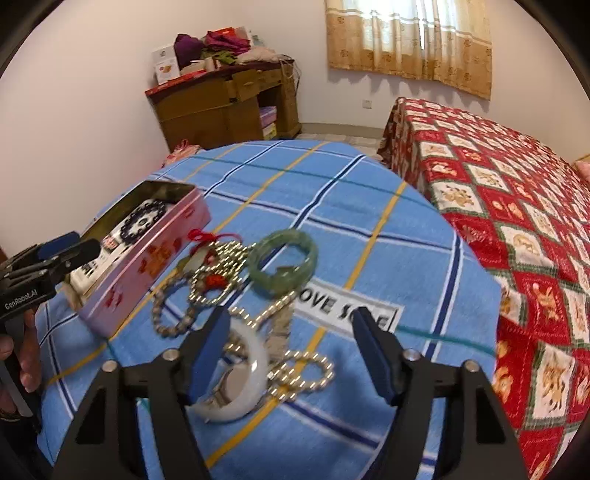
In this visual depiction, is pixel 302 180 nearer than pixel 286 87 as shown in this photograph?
Yes

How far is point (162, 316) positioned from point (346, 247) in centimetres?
17.9

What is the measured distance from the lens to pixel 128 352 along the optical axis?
153 mm

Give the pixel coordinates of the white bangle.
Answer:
[247,389]

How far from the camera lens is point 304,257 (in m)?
0.204

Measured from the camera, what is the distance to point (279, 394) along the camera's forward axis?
0.126 metres

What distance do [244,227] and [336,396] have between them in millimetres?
189

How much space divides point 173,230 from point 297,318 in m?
0.157

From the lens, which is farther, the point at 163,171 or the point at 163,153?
the point at 163,153

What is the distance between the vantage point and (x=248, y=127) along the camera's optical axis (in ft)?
3.934

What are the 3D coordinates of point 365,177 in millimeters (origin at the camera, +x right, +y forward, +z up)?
(100, 270, 97)

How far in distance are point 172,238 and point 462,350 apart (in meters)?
0.276

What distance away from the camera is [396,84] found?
1.396 metres

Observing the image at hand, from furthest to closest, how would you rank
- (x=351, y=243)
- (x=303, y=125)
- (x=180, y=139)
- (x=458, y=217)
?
(x=303, y=125) → (x=180, y=139) → (x=458, y=217) → (x=351, y=243)

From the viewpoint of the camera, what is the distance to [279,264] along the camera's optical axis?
0.203 m

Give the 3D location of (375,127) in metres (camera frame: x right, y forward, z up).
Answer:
(0.833, 1.806, 1.184)

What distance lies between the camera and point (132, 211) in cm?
29.7

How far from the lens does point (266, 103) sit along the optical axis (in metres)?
1.572
